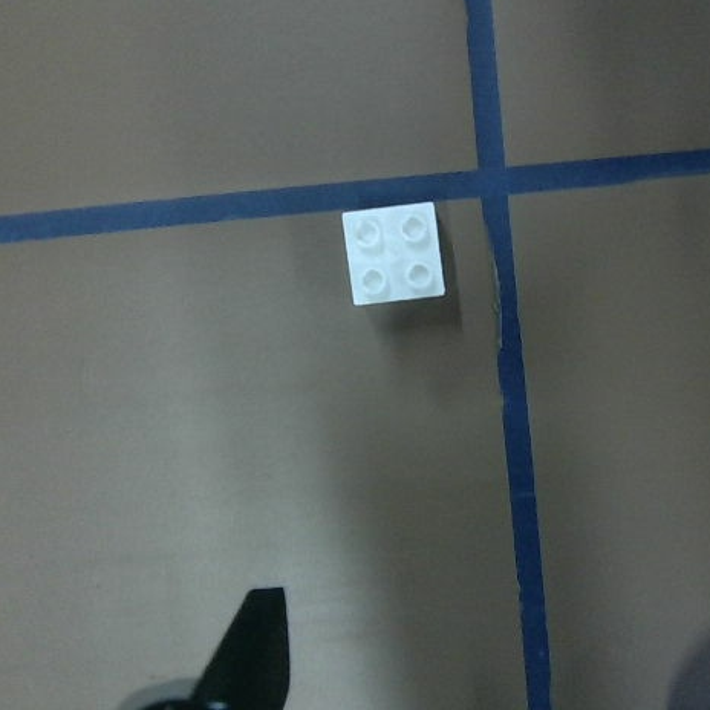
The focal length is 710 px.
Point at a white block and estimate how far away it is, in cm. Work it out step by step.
Location: (394, 242)
Opposite edges: (387, 206), (399, 299)
Size in the image = √((399 − 387)² + (299 − 206)²) = 94 px
Physical size ≈ 3.2 cm
Distance from the camera = focal length × physical size ÷ size in the image = 710 × 3.2 ÷ 94 = 24.2 cm
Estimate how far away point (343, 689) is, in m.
0.28
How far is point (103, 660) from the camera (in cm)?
28.3
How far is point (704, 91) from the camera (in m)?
0.26
